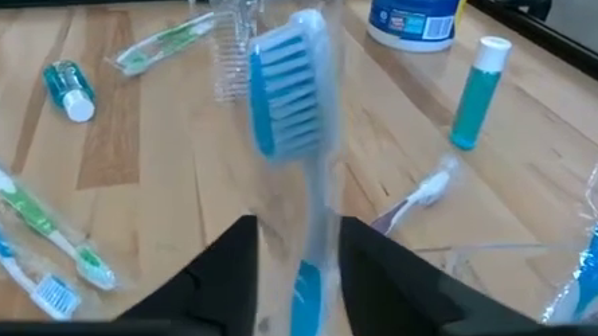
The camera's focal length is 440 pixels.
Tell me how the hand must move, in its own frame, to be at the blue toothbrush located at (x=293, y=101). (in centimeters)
left 0.3; up 3.5; back 0.8
